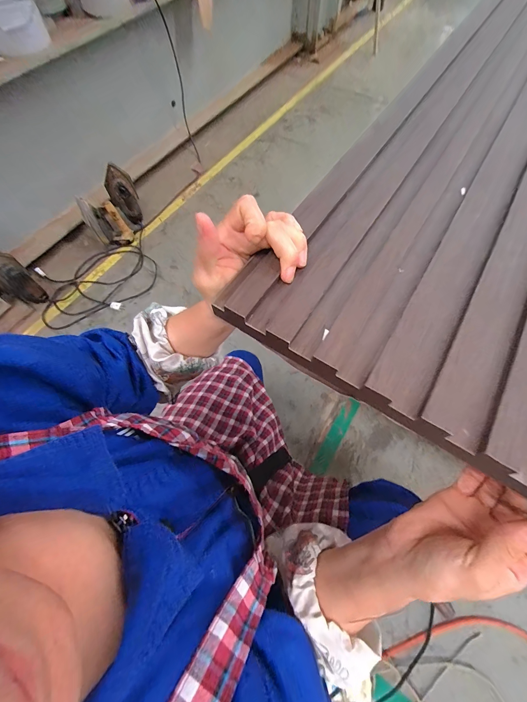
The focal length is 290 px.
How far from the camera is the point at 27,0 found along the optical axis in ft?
2.579

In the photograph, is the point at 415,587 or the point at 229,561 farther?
the point at 229,561

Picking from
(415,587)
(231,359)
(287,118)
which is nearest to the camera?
(415,587)

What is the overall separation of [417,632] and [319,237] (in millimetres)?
1001

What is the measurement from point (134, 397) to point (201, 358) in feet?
0.279

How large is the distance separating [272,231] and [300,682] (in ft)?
1.191

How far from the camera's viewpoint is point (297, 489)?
1.943ft

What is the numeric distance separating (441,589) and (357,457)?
74.4cm

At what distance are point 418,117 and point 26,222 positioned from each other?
4.655 feet

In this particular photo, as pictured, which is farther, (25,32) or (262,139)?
(262,139)

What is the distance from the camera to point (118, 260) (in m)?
1.265

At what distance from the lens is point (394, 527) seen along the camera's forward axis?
0.248m

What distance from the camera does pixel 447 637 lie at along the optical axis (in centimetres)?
72.6

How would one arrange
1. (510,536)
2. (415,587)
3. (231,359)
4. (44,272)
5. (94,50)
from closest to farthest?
(510,536)
(415,587)
(231,359)
(94,50)
(44,272)

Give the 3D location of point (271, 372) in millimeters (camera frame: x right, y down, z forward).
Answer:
(31, 80, 1057)

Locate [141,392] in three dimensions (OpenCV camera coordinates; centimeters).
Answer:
(-14.1, 4.8, 33.2)

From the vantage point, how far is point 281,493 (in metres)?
0.516

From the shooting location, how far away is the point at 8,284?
1058 mm

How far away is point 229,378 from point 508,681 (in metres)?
1.003

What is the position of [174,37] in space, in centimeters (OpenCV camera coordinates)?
(-40.1, -141.2, 128.8)

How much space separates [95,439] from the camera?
0.737 ft

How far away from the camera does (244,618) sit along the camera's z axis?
0.213 m

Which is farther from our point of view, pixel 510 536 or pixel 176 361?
pixel 176 361
